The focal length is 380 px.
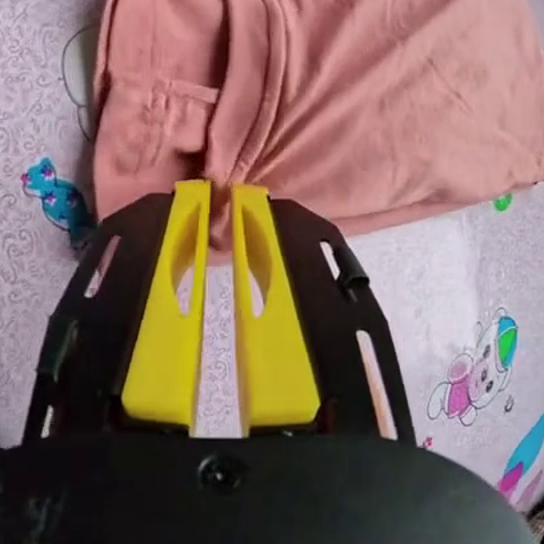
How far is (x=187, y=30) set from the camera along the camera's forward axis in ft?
0.69

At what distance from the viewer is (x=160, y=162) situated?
0.726ft

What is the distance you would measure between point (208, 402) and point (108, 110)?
0.727 feet

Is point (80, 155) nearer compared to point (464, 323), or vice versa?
point (80, 155)

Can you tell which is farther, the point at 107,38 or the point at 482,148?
the point at 482,148

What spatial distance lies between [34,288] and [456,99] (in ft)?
1.26

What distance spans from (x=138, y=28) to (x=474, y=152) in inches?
12.68

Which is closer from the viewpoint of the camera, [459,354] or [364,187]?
[364,187]

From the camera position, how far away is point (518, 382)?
55.4 centimetres

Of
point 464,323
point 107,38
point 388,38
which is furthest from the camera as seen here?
point 464,323

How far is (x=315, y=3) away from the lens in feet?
0.77

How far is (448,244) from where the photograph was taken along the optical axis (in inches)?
15.30

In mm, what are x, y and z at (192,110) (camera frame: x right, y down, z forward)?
(-49, -102, 218)

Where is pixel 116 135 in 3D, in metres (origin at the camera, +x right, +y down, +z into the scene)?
(-0.094, -0.081, 0.202)

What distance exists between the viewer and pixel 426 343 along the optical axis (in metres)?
0.40

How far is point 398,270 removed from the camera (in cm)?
35.8

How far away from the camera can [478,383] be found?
483 millimetres

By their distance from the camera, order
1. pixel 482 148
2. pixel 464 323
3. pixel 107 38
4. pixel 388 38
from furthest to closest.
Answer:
pixel 464 323 > pixel 482 148 > pixel 388 38 > pixel 107 38

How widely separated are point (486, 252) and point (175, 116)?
0.40 meters

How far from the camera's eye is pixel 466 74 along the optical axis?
0.31 meters

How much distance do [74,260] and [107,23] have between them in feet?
0.51

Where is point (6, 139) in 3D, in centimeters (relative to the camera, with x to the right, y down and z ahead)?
(-16.6, -7.6, 18.5)

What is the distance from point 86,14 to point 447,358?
0.49 m
